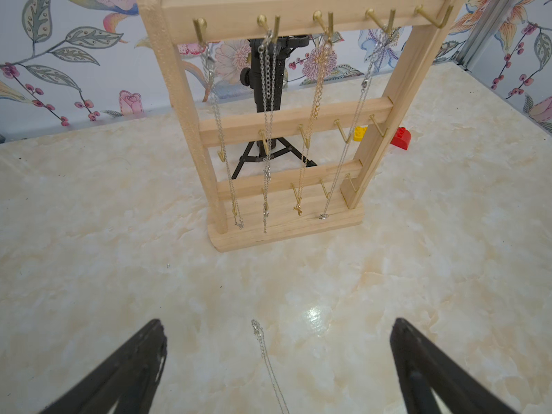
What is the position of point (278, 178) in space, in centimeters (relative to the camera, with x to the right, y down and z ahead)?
(0.3, -3.5, 29.9)

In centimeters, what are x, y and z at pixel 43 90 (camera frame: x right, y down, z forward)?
(-44.6, -21.0, 44.6)

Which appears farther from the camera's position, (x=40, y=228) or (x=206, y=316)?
(x=40, y=228)

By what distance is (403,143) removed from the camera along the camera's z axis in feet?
1.49

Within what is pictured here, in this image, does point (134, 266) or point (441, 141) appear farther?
point (441, 141)

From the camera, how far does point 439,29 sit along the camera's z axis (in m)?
0.18

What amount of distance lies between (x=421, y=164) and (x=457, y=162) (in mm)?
78

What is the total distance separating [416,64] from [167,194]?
1.241 feet

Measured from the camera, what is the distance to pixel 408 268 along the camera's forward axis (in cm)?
33.8

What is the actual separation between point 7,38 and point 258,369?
614 millimetres

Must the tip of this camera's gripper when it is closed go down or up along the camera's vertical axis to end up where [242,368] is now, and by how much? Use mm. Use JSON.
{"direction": "down", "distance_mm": 128}

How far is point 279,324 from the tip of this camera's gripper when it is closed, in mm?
222

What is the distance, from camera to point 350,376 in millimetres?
272

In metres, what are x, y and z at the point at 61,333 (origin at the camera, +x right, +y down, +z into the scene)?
(-0.264, 0.146, 0.292)

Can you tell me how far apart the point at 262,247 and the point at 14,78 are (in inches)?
21.09

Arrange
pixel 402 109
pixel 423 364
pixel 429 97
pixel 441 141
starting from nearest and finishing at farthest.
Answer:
pixel 423 364 < pixel 402 109 < pixel 441 141 < pixel 429 97

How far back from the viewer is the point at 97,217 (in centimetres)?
37.3

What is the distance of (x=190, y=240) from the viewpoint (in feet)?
1.17

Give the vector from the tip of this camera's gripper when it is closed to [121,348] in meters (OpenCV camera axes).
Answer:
(-0.052, -0.004, -0.018)

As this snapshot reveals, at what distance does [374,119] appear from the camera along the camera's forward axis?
9.47 inches

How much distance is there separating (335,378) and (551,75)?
790mm

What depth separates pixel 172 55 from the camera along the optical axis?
0.516ft

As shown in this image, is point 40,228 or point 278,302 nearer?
point 278,302

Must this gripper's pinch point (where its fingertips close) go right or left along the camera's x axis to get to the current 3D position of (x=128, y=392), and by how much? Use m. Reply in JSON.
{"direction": "left", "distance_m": 0.051}

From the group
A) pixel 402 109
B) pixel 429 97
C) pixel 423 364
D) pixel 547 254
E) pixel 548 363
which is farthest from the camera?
pixel 429 97

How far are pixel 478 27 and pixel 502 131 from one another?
33.6cm

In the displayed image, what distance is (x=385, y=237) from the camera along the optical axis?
36.2cm
